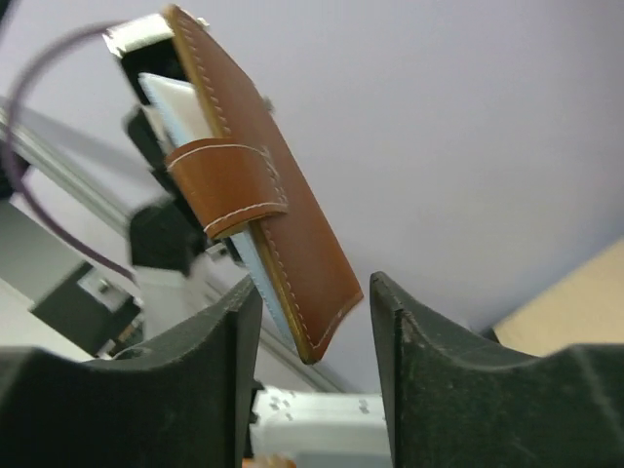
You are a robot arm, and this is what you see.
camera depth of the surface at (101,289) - 42.5 inches
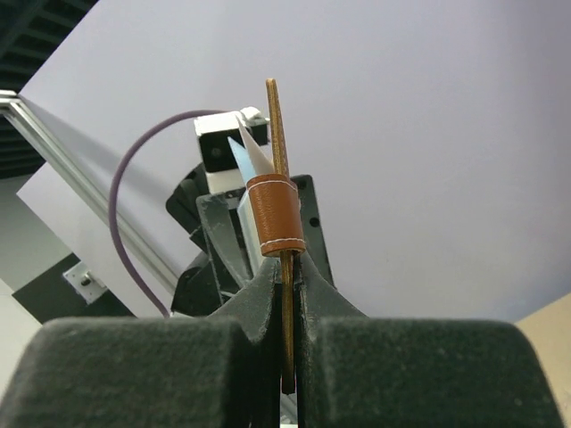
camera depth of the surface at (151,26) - 23.6 inches
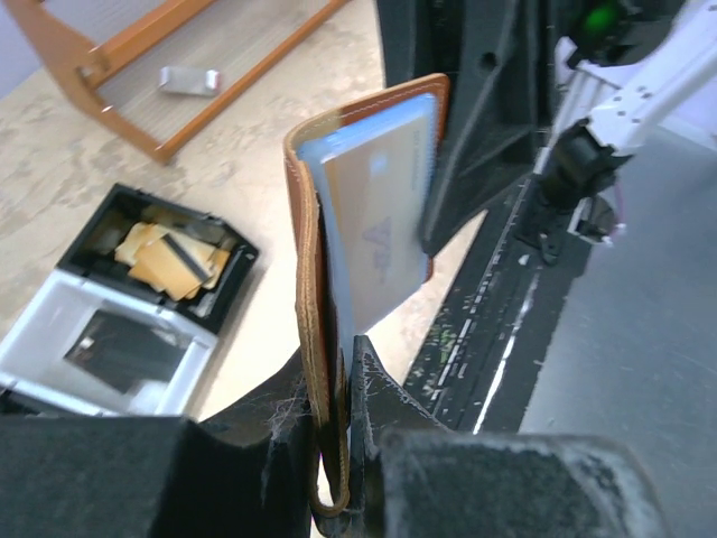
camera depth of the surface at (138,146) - 24.1 inches
